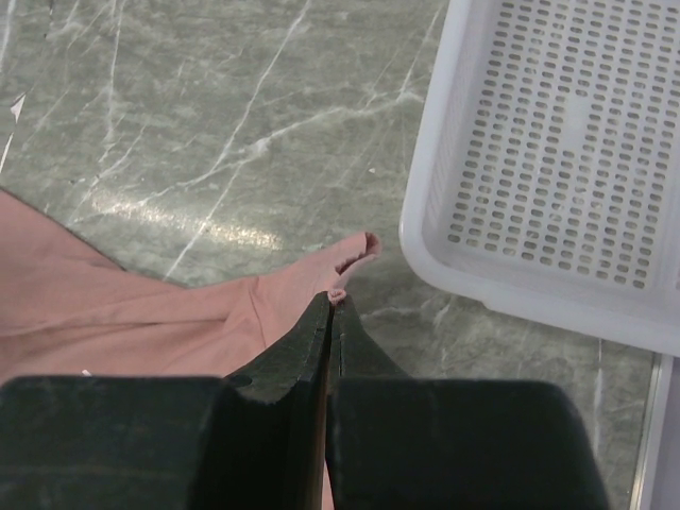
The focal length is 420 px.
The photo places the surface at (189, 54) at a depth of 38 cm.
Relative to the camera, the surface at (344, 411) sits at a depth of 3 cm.
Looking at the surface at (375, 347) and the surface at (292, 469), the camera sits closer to the surface at (292, 469).
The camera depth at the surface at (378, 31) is 38 cm.
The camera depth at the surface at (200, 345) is 35 cm.
